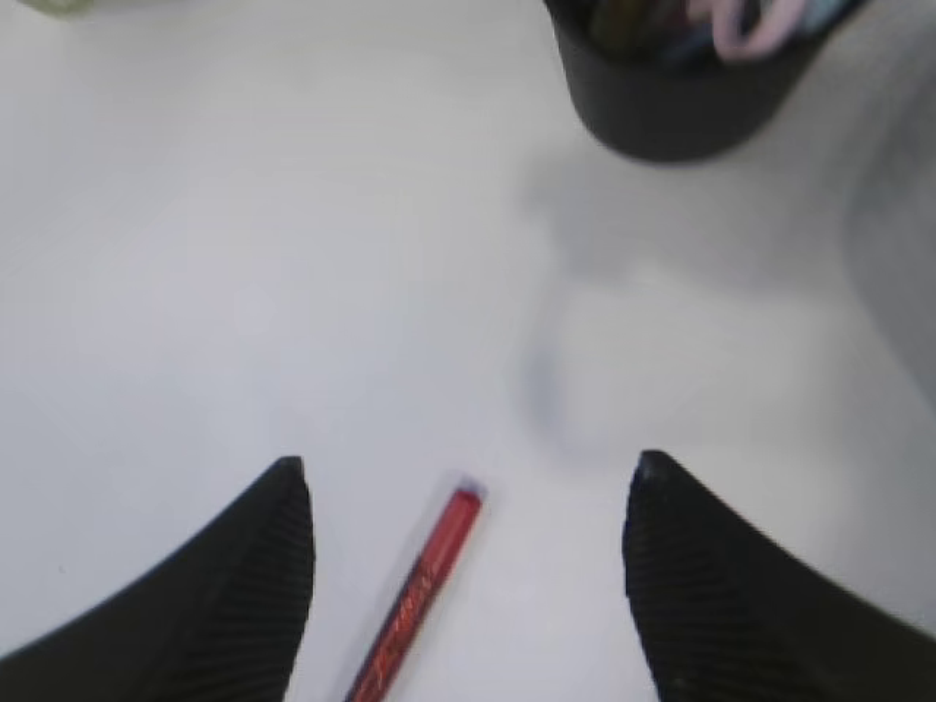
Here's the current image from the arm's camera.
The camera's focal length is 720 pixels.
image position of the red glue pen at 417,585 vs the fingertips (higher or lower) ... lower
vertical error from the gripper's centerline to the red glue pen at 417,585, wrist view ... down by 12.9 cm
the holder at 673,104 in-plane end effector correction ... right by 5.3 cm, up by 4.9 cm
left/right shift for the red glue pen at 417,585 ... left by 1.6 cm
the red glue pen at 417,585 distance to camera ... 27.2 cm
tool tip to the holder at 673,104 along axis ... 8.1 cm
